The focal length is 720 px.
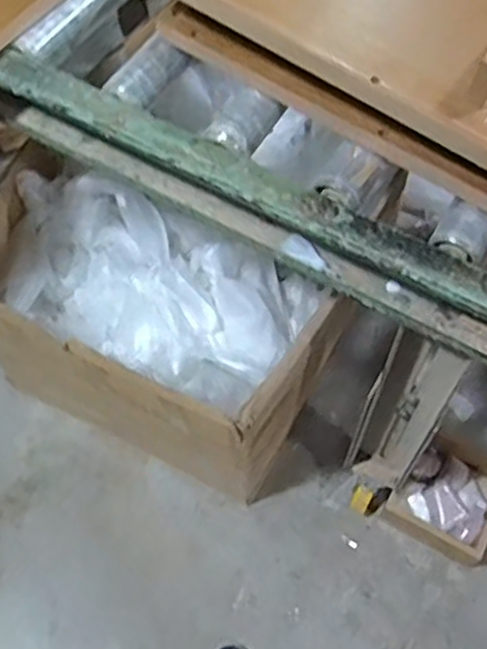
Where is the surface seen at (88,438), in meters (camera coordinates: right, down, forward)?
(-0.297, 0.218, 1.443)

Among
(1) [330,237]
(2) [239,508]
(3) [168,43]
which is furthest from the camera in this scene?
(2) [239,508]

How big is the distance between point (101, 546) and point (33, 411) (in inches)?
11.95

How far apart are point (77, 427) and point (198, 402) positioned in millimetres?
519

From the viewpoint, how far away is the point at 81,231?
4.130 feet

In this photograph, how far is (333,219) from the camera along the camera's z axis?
2.564 ft

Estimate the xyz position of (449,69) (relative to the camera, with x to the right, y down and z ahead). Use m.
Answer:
(0.222, -0.275, 0.750)

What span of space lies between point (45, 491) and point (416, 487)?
27.41 inches

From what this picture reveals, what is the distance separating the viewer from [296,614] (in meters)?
1.284

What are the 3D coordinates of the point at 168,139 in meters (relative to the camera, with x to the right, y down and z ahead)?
(-0.087, -0.217, 0.843)

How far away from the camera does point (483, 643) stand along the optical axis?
123.5cm

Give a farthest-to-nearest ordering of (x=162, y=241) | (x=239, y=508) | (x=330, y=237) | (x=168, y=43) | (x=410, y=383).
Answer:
(x=239, y=508) > (x=162, y=241) > (x=410, y=383) > (x=168, y=43) > (x=330, y=237)

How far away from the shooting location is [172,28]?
0.876 m

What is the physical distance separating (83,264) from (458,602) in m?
0.884

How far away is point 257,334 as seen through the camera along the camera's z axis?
3.799 feet

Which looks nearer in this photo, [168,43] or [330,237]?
[330,237]

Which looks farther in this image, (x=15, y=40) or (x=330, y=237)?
(x=15, y=40)

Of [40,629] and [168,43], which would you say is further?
[40,629]

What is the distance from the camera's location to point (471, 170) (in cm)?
74.7

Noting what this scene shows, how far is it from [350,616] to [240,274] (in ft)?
2.064

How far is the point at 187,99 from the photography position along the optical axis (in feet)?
4.630

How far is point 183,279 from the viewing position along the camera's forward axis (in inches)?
45.94

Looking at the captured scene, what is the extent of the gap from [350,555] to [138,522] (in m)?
0.394
